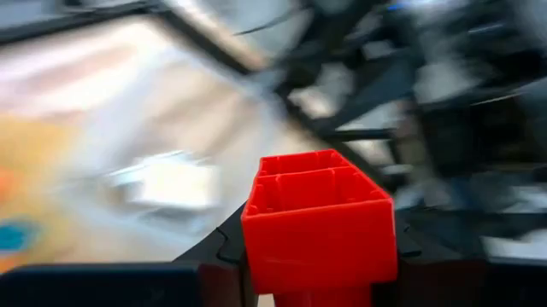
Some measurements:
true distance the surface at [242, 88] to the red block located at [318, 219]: 65.0 centimeters
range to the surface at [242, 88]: 67.8 centimeters
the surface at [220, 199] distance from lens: 45.7 centimeters
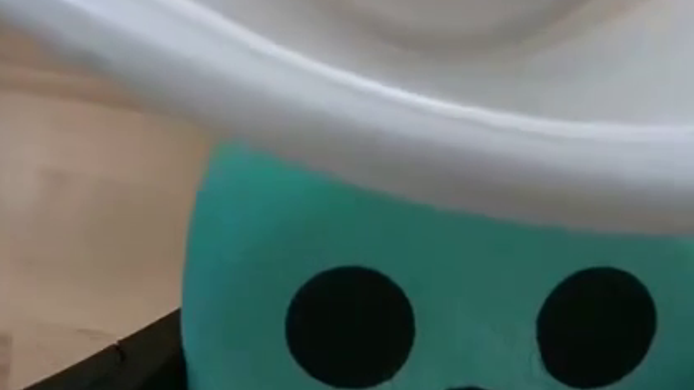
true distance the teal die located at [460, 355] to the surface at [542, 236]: 1.8 centimeters
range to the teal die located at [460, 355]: 6.6 centimeters
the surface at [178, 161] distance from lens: 14.2 centimeters
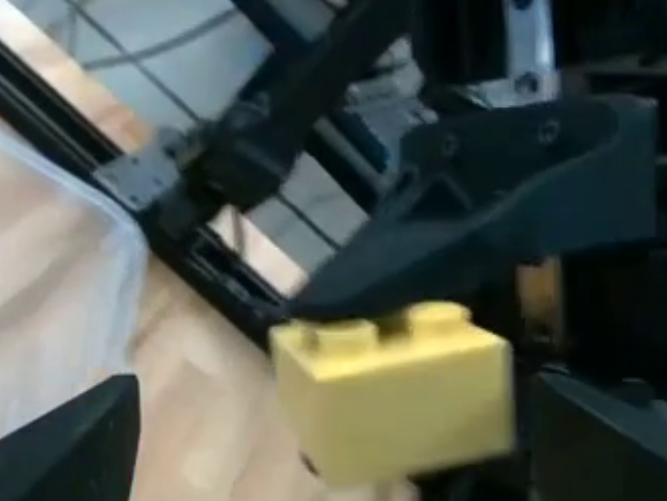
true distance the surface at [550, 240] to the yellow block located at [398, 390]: 5.3 centimeters
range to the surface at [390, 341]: 11.4 centimeters
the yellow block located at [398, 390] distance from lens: 10.6 centimeters
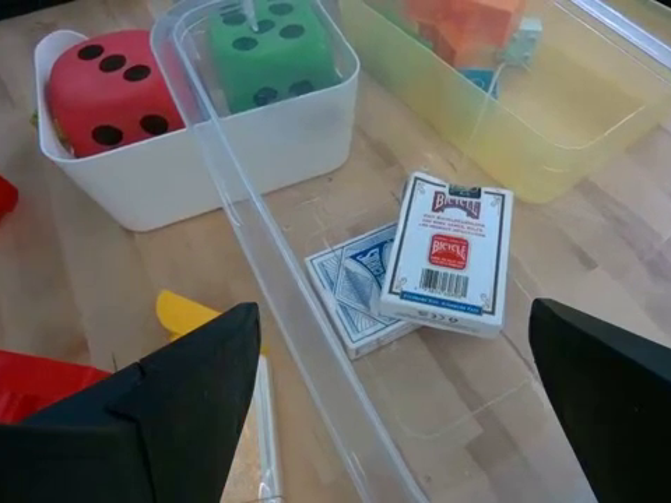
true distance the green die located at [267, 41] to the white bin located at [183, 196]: 11.7 centimeters
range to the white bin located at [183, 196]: 30.9 centimeters
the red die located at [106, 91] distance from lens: 28.4 centimeters
